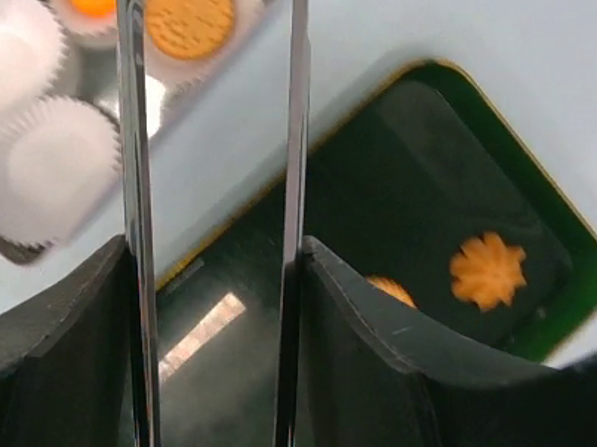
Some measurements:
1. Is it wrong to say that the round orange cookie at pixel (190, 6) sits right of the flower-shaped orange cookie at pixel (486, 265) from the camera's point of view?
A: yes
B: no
A: yes
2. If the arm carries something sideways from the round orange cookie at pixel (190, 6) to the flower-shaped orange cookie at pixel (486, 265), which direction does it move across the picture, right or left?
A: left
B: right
B: right
